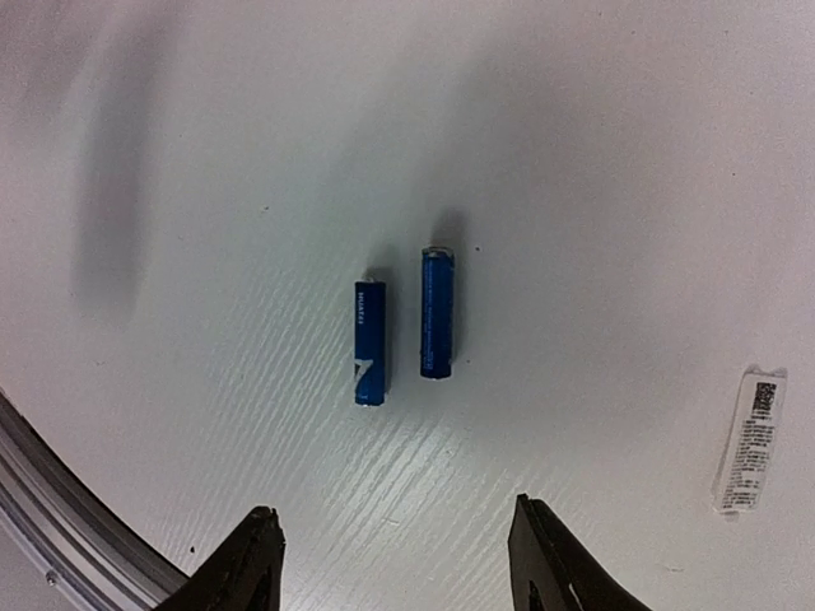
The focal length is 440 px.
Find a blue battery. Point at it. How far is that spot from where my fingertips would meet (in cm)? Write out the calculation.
Where the fingertips would meet: pixel (395, 529), depth ≈ 9.3 cm
Blue battery: pixel (437, 260), depth ≈ 13.8 cm
Forward = object depth − fingertip depth = 13.8 − 9.3 = 4.5 cm
Right of the fingertips ≈ 1.3 cm
Down from the fingertips ≈ -6.7 cm
Straight-line distance = √(forward² + right² + down²) = √(4.5² + 1.3² + (-6.7)²) = 8.2 cm
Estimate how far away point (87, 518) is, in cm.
19.6
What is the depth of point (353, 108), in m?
0.15
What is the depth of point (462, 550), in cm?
15.6
